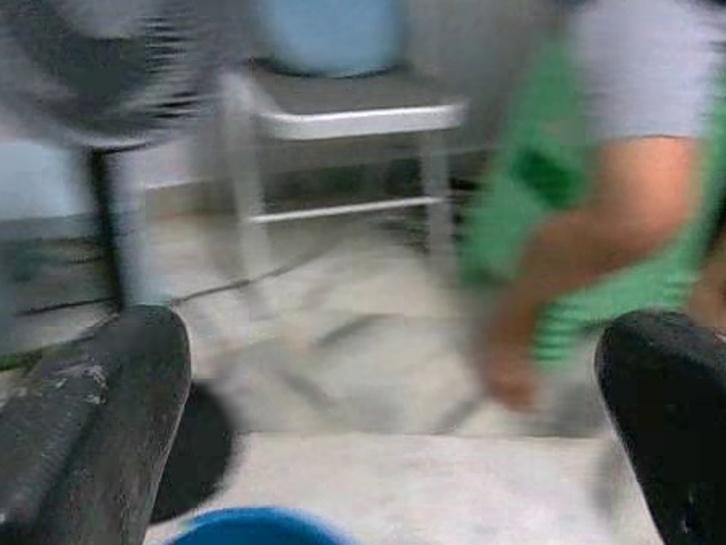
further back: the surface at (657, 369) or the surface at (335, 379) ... the surface at (335, 379)
